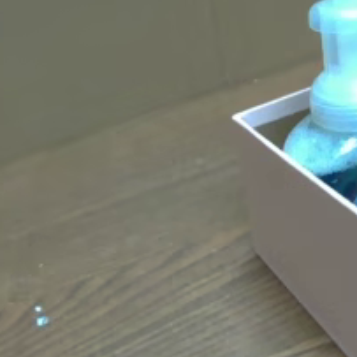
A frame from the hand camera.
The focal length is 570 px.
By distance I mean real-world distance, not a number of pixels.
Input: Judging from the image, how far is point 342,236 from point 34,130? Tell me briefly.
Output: Close to 416 millimetres.
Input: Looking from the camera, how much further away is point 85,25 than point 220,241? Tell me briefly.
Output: 161 millimetres.
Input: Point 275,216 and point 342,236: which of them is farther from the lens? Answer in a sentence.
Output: Point 275,216 is the more distant one.
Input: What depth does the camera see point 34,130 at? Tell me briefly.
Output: Somewhere near 606 millimetres.
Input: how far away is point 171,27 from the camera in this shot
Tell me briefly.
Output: 603 millimetres or so.
